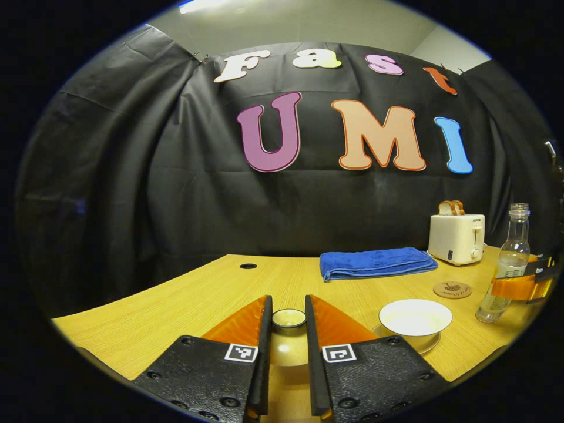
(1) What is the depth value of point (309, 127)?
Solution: around 63.0 cm
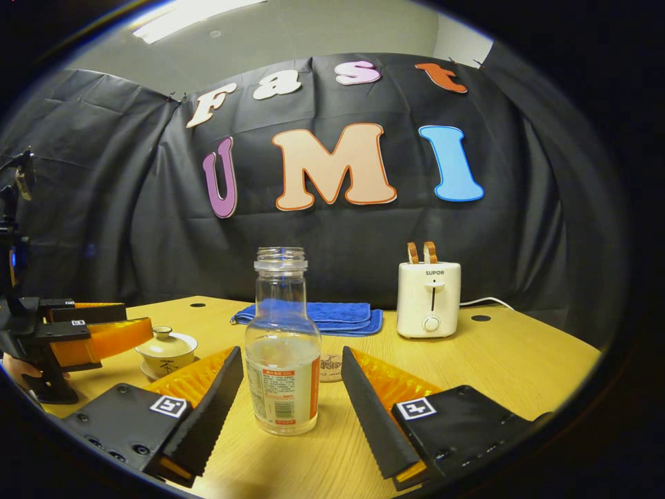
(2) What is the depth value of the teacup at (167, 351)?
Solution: around 18.5 cm
